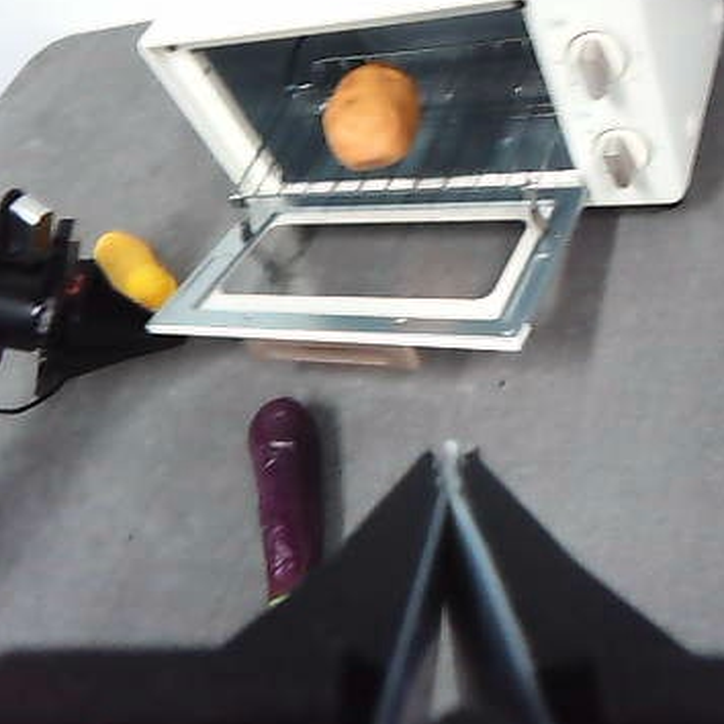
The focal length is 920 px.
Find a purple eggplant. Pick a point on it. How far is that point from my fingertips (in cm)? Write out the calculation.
Where the fingertips would meet: at (455, 471), depth ≈ 13.4 cm
Purple eggplant: at (283, 444), depth ≈ 59.1 cm
Forward = object depth − fingertip depth = 59.1 − 13.4 = 45.7 cm
Right of the fingertips ≈ -11.1 cm
Down from the fingertips ≈ 7.1 cm
Distance = √(forward² + right² + down²) = √(45.7² + (-11.1)² + 7.1²) = 47.6 cm
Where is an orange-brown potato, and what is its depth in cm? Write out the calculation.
Position in the image: (373, 111)
Edges: (349, 165), (398, 68)
Size in pixels = √((398 − 349)² + (165 − 68)²) = 109 px
Real size ≈ 7.7 cm
Distance from the camera = focal length × real size / size in pixels = 920 × 7.7 / 109 = 65.0 cm
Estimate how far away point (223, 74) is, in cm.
68.2
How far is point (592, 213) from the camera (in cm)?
68.0
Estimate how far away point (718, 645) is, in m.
0.465
